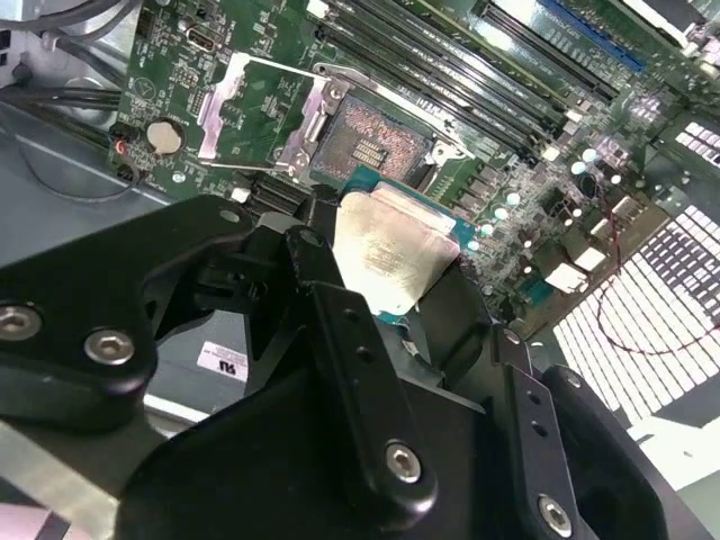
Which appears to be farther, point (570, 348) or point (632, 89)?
point (570, 348)

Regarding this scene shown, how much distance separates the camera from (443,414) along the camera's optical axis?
8.5cm

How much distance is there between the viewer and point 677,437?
198 mm

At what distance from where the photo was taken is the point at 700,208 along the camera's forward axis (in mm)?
240

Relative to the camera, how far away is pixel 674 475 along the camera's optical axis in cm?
51.7

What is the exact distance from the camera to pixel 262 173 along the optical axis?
0.282 meters

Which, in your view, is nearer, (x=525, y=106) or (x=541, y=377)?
(x=541, y=377)

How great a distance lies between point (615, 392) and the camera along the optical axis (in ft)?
0.788

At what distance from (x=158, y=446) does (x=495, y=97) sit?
0.247 metres

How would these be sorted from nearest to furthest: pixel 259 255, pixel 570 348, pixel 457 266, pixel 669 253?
pixel 259 255
pixel 457 266
pixel 669 253
pixel 570 348

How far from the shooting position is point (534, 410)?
8.8 cm

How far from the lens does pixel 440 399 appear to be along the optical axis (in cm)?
8.9

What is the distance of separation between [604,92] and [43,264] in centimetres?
26.7

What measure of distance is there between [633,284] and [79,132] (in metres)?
0.356

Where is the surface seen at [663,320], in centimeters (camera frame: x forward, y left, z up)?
(23.3, -16.1, -2.8)

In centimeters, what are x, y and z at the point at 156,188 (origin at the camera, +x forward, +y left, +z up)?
(29.2, 13.2, 5.2)

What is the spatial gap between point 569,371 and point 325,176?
0.199 metres
